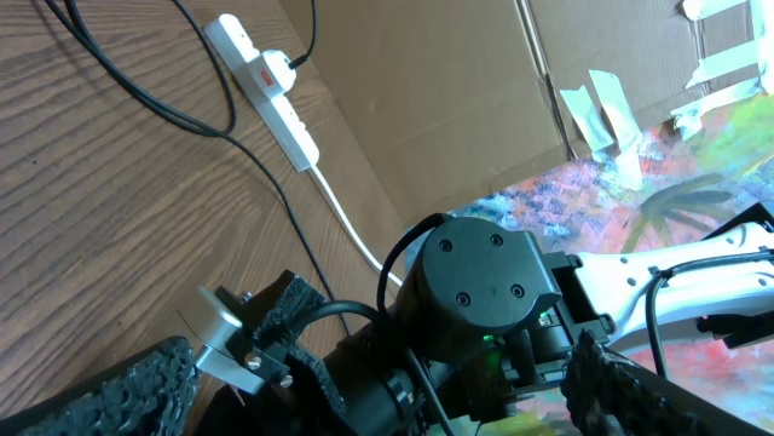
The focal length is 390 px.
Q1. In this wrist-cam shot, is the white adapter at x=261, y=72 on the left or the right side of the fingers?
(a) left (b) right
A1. a

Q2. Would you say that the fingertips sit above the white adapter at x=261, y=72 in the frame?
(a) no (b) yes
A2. a

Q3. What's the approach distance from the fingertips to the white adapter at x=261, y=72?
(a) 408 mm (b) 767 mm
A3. a

